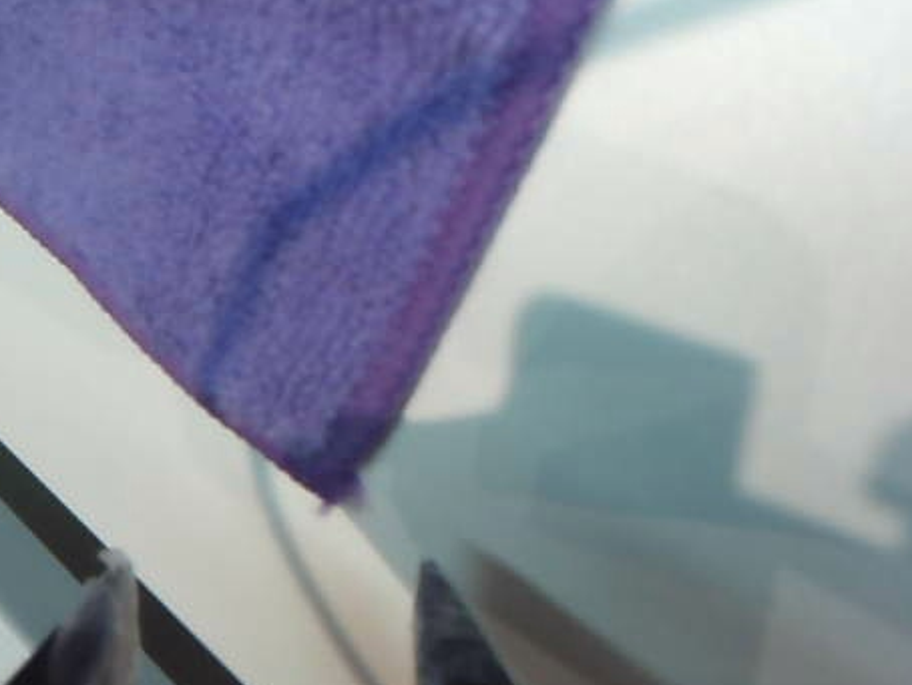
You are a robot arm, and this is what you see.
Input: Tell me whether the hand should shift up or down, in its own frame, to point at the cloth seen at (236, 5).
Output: It's up.
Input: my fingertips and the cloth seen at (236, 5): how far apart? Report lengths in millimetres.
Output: My estimate: 62 mm.
